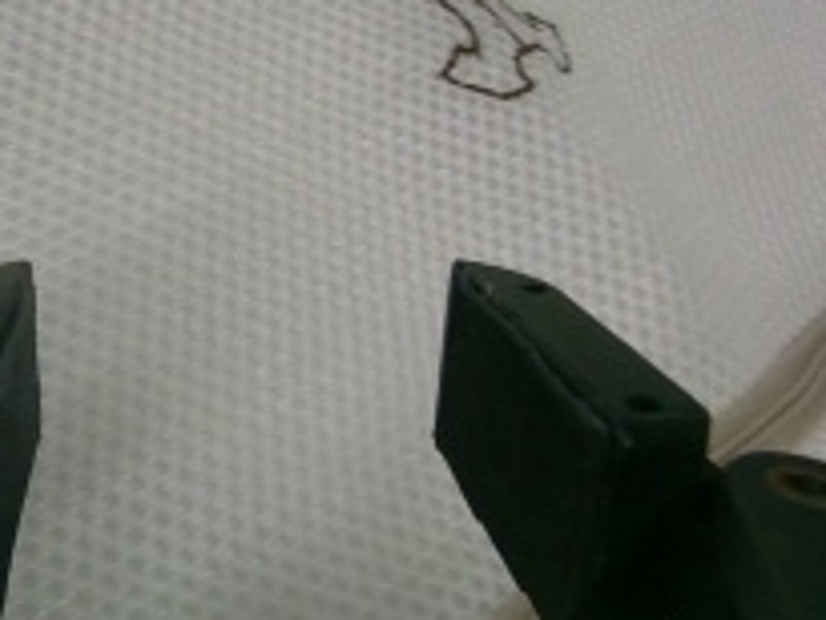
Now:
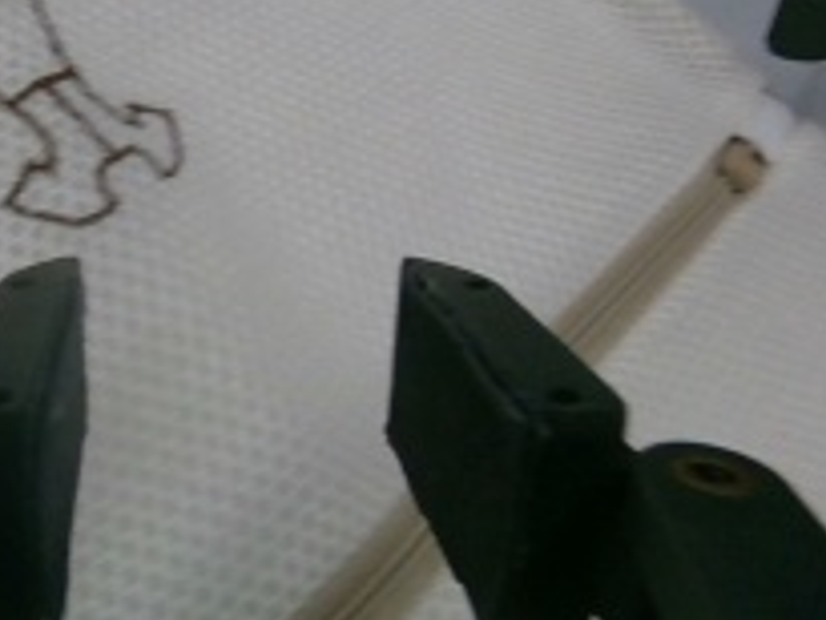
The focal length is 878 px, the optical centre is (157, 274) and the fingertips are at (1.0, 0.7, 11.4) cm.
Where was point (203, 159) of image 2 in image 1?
[588, 64]
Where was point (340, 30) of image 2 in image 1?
out of view
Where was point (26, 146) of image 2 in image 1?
[455, 33]
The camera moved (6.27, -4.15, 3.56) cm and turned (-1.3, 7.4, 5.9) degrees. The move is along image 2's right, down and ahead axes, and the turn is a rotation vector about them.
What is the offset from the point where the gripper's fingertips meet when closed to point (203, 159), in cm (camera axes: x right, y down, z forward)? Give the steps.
Same point in image 1: (588, 64)
Lens distortion: small
With the camera's turn undone = (588, 64) rotated by (1.3, -7.4, -5.9) degrees = (434, 18)
Shift in x = 434 - 203 = 231 px
Pixels from centre = 434 - 157 = 277 px
Depth = (focal length × move right - pixels from centre × move ahead) / shift = (878 × 6.27 - 277 × 3.56) / 231 = (5505.06 - 986.12) / 231 = 4518.94 / 231 = 19.6 cm
Right of the camera = (x - centre x) × depth / focal length = (203 - 157) × 19.6 / 878 = 1.0 cm
Down from the camera = (y - centre y) × depth / focal length = (159 - 274) × 19.6 / 878 = -2.6 cm
From the fingertips = (right, down, depth) - fingertips = (1.0, -2.6, 19.6) - (1.0, 0.7, 11.4) = (0.0, -3.3, 8.2) cm
If I closed now, would that point be between the fingertips? no
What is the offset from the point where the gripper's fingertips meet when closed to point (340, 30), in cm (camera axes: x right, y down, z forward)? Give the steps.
Same point in image 1: out of view, so can't triangulate
Depth by eye ≈ 22.4 cm
Right of the camera = (x - centre x) × depth / focal length = (340 - 157) × 22.4 / 878 = 4.7 cm
Down from the camera = (y - centre y) × depth / focal length = (30 - 274) × 22.4 / 878 = -6.2 cm
From the fingertips = (right, down, depth) - fingertips = (4.7, -6.2, 22.4) - (1.0, 0.7, 11.4) = (3.7, -6.9, 11.0) cm
If I closed now, would that point be between the fingertips? no
